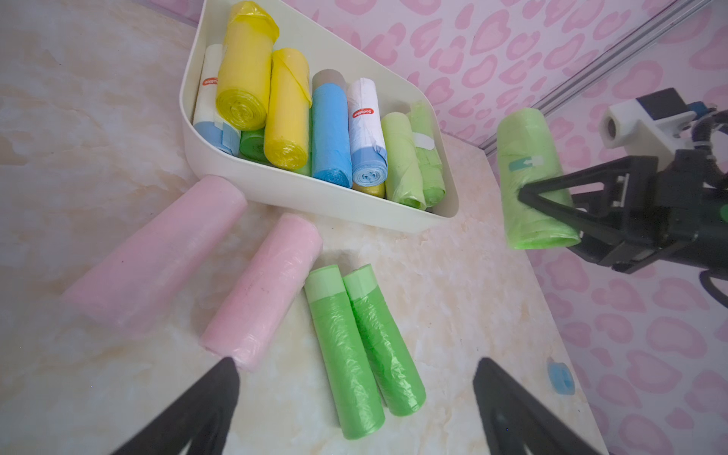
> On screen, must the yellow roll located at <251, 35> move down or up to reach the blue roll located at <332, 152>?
Down
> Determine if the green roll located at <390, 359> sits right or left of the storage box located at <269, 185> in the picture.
Right
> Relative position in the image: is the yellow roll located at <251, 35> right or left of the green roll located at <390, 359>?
Left
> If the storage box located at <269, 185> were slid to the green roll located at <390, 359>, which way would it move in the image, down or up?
Down
